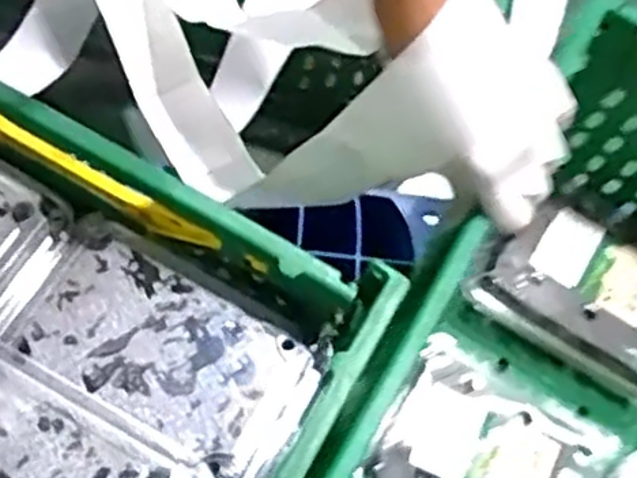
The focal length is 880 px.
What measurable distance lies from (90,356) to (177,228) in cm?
8.9

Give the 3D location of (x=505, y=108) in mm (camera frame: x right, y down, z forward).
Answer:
(93, -65, 460)

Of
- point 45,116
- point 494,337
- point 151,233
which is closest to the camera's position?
point 45,116

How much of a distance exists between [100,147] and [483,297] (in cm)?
31.6

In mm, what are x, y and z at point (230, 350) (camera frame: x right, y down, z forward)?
(-49, 62, 480)

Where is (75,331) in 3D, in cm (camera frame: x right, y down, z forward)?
(-13.3, 5.0, 47.0)

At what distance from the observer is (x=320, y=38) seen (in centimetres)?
56.6

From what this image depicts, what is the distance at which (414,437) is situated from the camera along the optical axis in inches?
23.11

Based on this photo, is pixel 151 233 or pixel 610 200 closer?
pixel 151 233

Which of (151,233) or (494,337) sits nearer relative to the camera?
(151,233)

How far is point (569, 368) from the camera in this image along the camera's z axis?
2.216 ft

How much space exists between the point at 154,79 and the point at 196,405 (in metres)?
0.330

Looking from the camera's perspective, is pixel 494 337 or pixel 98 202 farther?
pixel 494 337

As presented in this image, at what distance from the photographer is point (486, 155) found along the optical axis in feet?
1.503

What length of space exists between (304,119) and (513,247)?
11.87 inches

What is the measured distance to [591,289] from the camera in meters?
0.645

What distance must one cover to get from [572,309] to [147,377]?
1.049 ft

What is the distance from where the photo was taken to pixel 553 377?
0.672m

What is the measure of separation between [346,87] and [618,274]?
0.315m

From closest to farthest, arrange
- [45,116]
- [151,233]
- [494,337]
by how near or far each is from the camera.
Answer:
[45,116] → [151,233] → [494,337]

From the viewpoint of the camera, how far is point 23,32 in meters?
0.777

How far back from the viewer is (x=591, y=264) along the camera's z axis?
662 mm

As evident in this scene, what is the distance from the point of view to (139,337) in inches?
18.70
